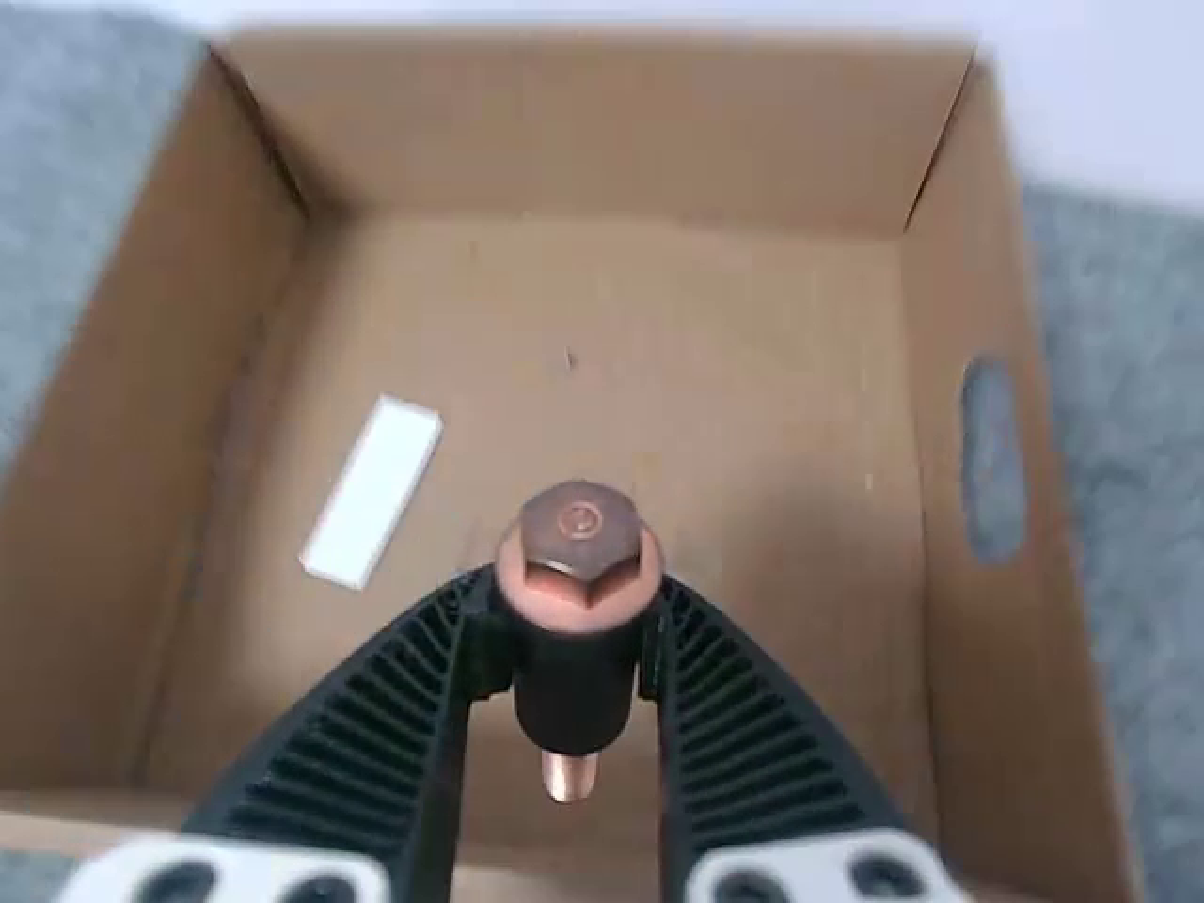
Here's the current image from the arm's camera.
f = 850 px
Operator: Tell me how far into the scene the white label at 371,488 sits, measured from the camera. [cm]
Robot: 22.4 cm
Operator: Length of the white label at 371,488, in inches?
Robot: 2.0 in
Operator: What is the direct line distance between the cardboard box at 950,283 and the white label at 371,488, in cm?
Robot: 15.9 cm
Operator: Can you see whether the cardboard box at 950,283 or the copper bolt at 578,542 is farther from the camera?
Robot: The cardboard box
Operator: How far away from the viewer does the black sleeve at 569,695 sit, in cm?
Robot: 11.9 cm
